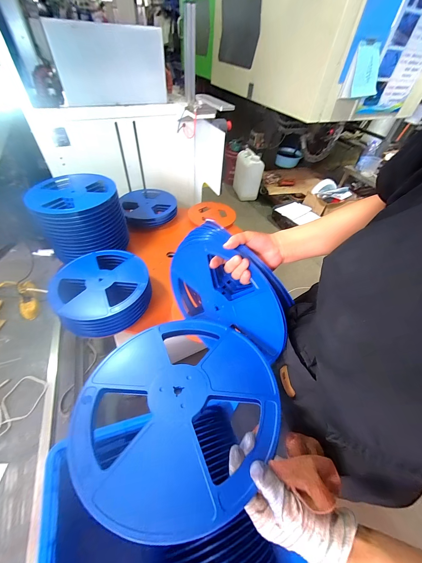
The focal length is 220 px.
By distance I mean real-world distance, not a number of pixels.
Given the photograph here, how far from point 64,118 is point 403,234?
4.525 feet

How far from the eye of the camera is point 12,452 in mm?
607

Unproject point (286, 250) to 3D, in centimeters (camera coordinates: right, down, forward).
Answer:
(13.9, -5.8, 41.3)

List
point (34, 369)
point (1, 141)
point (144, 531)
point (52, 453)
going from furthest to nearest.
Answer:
point (1, 141), point (34, 369), point (52, 453), point (144, 531)

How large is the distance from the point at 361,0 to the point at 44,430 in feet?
8.222

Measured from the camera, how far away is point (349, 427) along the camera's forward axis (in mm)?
228

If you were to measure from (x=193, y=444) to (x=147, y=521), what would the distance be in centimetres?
8.8

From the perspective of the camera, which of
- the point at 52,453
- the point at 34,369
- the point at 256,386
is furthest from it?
the point at 34,369

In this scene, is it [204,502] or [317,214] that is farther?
[317,214]

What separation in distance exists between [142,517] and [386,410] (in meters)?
0.285

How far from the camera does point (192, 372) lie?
396 mm

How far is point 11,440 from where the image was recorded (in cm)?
62.2

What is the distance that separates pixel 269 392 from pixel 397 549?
0.634ft

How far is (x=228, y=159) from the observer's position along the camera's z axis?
2.503 metres

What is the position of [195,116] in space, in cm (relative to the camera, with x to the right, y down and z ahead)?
(-7.5, -77.7, 106.1)

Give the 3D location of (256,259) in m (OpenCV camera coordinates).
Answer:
(0.082, -0.039, 0.406)

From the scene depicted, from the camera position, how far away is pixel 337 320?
0.801 ft

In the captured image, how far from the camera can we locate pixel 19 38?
0.989 m

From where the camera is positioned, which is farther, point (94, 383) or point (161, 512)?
point (94, 383)

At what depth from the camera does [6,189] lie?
1457mm

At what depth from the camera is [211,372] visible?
1.307 feet

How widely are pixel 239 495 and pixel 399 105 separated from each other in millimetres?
2944

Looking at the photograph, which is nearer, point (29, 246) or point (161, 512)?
point (161, 512)
